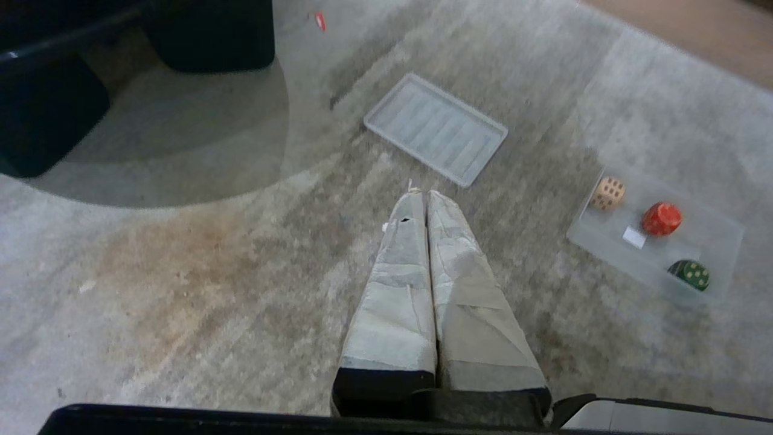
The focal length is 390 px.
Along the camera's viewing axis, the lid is 865 millimetres out.
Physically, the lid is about 278 millimetres in length.
